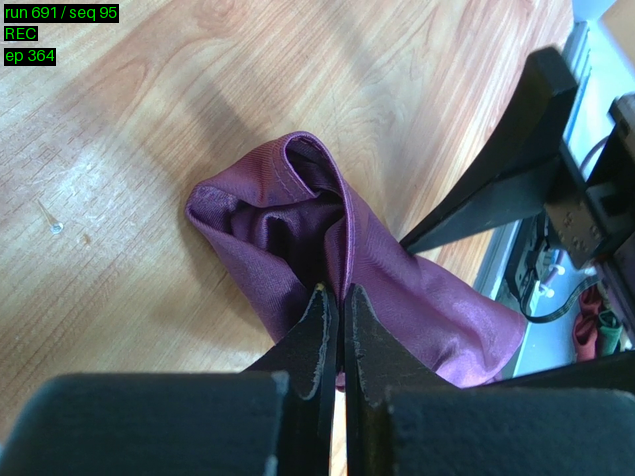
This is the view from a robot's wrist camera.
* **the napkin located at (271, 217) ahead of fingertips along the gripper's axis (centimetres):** 2.3
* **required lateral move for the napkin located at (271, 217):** left
